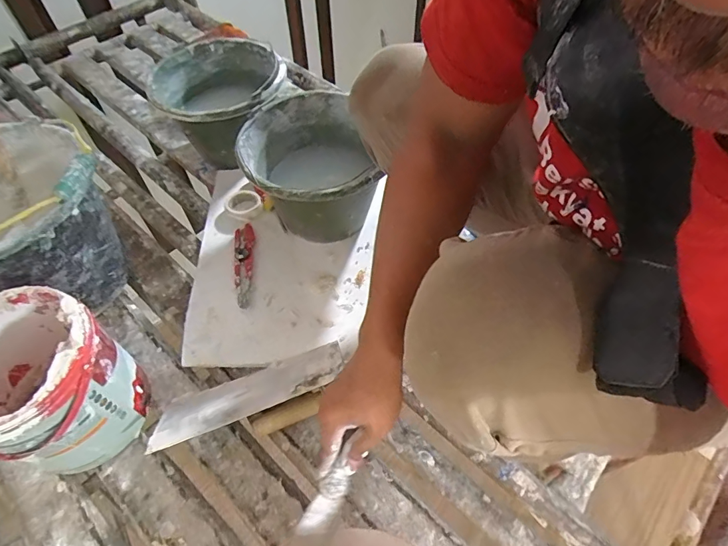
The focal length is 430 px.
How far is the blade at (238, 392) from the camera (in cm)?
59.4
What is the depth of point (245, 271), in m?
0.74
